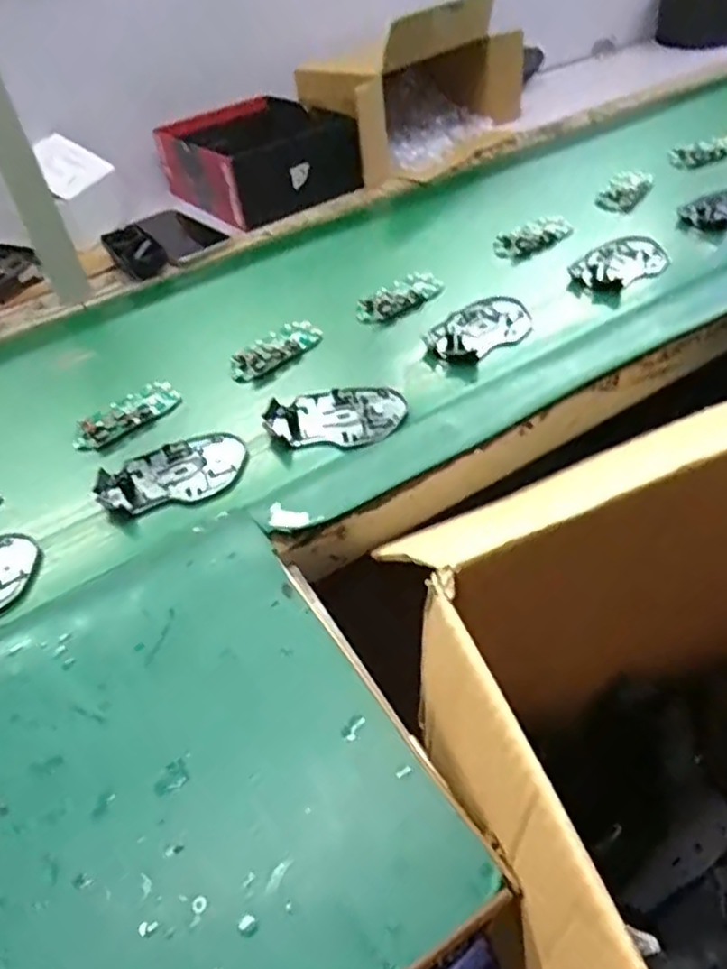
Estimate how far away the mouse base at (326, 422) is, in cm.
57.8
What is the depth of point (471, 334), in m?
0.64
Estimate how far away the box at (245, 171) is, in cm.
93.5
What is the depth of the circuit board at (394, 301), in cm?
70.5
